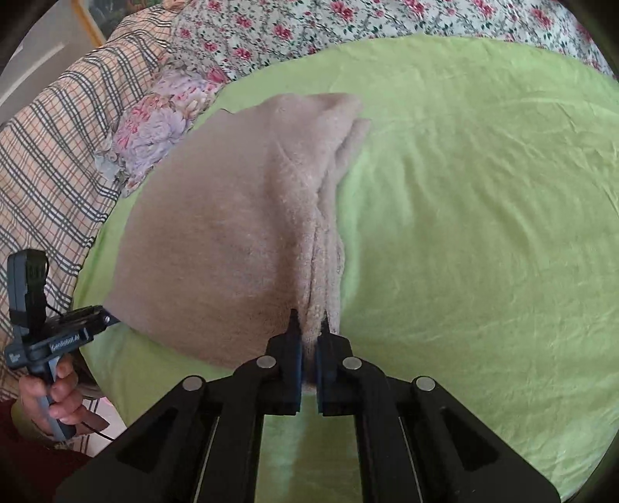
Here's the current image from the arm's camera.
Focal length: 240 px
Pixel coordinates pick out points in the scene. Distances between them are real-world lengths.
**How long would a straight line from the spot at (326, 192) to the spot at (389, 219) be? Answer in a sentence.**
The spot at (326, 192) and the spot at (389, 219) are 0.048 meters apart.

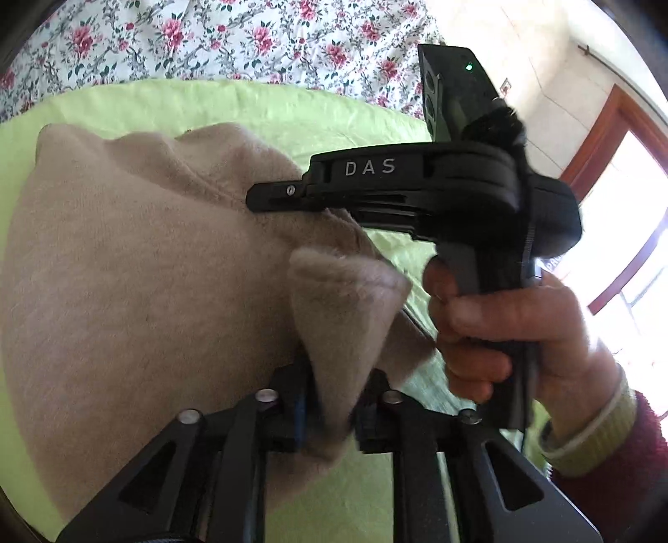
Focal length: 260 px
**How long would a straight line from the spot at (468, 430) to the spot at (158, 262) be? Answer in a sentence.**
The spot at (468, 430) and the spot at (158, 262) are 0.160 meters apart.

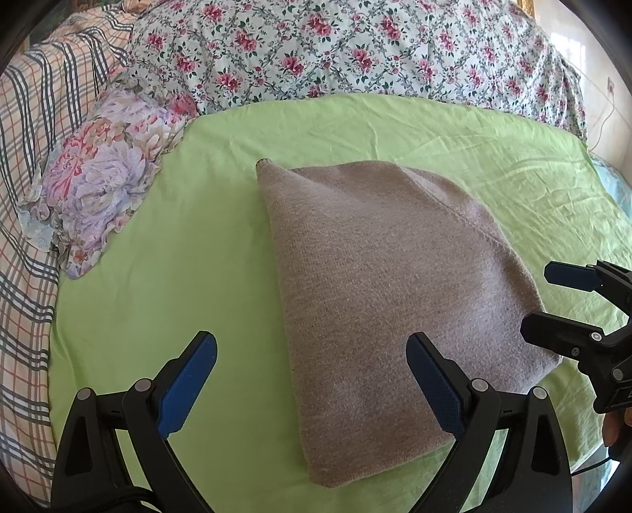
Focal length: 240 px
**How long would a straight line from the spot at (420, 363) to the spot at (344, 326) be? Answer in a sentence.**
The spot at (420, 363) and the spot at (344, 326) are 0.060 meters apart.

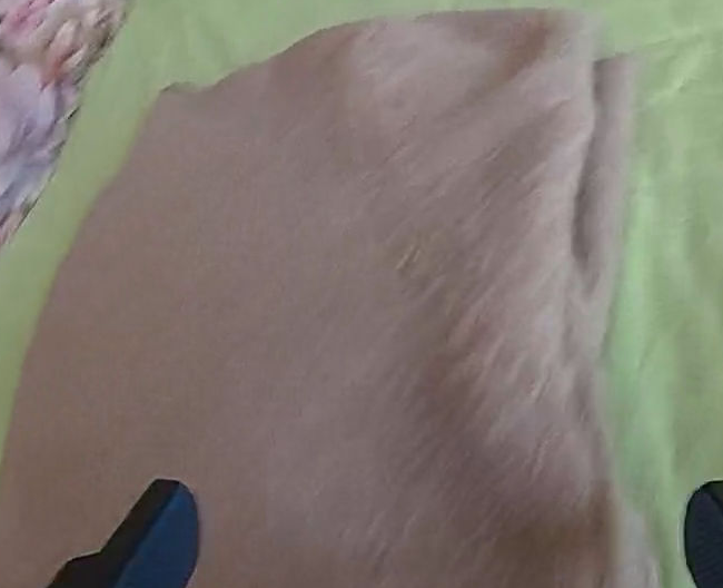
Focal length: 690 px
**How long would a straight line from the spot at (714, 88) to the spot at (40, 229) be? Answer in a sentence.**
The spot at (714, 88) and the spot at (40, 229) are 0.475 meters apart.

